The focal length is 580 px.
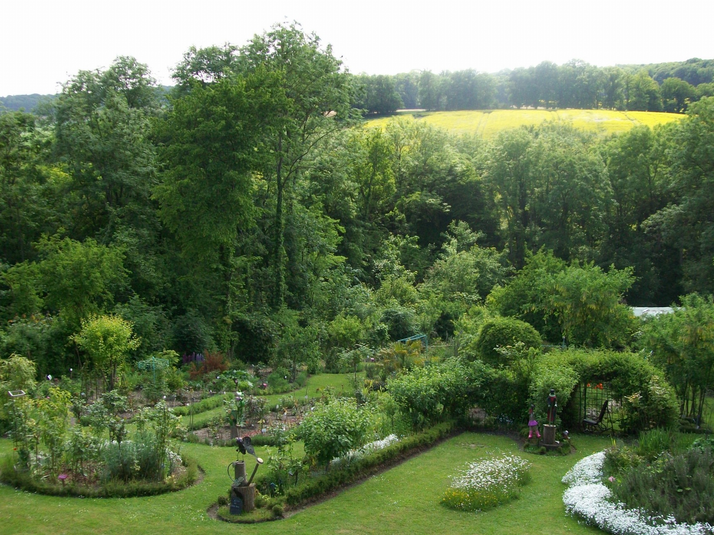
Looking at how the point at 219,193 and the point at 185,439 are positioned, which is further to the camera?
the point at 219,193

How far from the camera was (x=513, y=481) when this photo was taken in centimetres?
1208

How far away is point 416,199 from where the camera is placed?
148ft

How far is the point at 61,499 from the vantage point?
10.1m

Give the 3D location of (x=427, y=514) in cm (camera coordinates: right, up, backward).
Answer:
(128, -447, -1056)

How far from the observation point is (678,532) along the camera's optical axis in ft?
30.4

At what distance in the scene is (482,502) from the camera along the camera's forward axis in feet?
35.9

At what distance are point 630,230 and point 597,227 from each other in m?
2.71

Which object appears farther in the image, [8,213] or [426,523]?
[8,213]

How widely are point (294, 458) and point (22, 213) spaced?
18136 millimetres

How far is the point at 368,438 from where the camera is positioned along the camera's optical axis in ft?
42.2

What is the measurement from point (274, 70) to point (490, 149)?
24.6 meters

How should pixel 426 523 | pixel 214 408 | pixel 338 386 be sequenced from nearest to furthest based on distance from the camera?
1. pixel 426 523
2. pixel 214 408
3. pixel 338 386

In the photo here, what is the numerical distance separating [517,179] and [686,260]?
42.0 feet

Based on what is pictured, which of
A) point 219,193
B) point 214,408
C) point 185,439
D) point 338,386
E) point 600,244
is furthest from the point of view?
point 600,244

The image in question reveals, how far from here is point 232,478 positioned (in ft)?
37.5

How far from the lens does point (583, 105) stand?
244 feet

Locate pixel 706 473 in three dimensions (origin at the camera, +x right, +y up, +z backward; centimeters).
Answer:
(619, -366, -1034)

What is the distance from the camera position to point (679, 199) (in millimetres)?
39342

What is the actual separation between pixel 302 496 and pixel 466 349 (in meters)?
9.91

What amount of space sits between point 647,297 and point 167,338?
101ft

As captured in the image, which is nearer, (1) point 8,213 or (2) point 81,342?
(2) point 81,342

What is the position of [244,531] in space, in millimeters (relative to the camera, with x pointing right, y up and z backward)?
(-1810, -4264, -9396)
